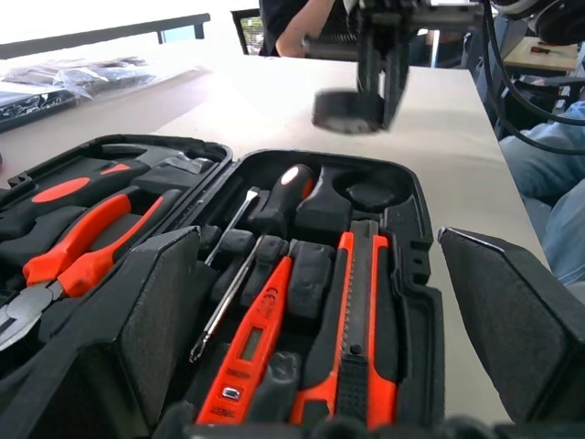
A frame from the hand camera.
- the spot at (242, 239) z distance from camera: 21 cm
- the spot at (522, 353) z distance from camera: 7 cm
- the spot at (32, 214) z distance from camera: 22 cm
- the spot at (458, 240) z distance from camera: 9 cm
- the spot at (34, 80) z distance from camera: 52 cm
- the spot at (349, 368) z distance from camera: 14 cm
